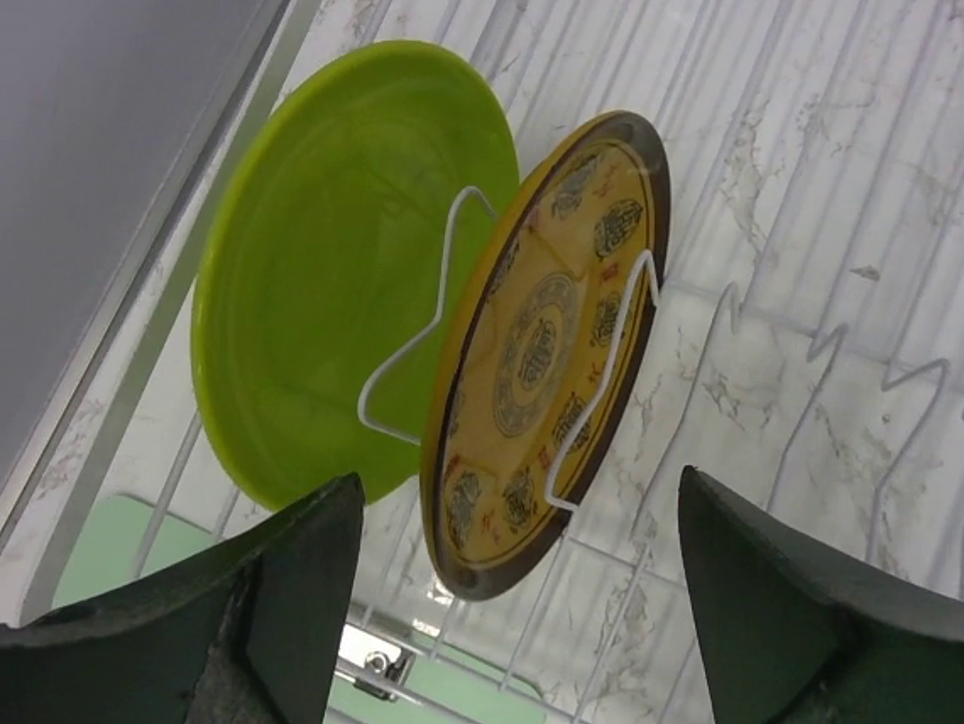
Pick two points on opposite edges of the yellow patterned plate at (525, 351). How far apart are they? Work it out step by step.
Actual size: about 13.7 cm
Opposite edges: (446, 586), (627, 112)
Apparent size = sqrt((627 - 446)^2 + (586 - 112)^2) = 507 px
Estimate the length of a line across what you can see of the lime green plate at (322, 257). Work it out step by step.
Actual size: about 12.9 cm
Opposite edges: (260, 501), (422, 43)
Apparent size = sqrt((422 - 260)^2 + (501 - 43)^2) = 486 px
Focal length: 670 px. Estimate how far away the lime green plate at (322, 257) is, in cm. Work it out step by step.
Distance = focal length * actual size / apparent size = 670 * 12.9 / 486 = 17.8 cm
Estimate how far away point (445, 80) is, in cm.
19.0
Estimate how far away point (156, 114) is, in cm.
32.1
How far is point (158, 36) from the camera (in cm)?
30.8
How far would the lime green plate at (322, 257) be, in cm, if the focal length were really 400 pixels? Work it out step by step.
Distance = focal length * actual size / apparent size = 400 * 12.9 / 486 = 10.6 cm
